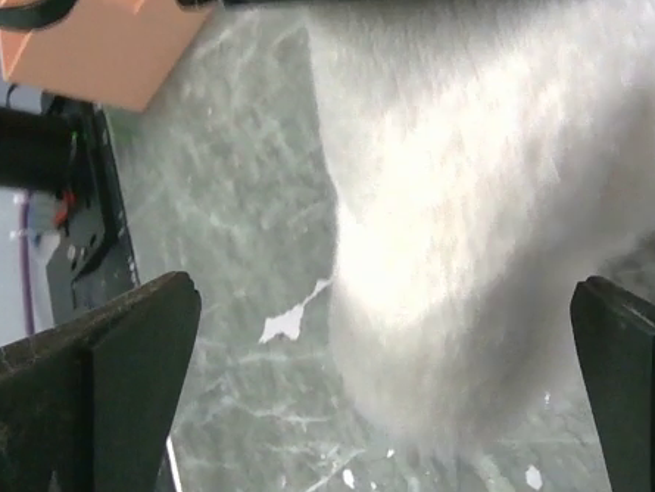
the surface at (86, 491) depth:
106 mm
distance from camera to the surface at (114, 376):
114 mm
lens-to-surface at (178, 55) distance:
435 mm
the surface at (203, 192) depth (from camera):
402 mm
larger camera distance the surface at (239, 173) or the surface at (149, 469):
The surface at (239, 173)
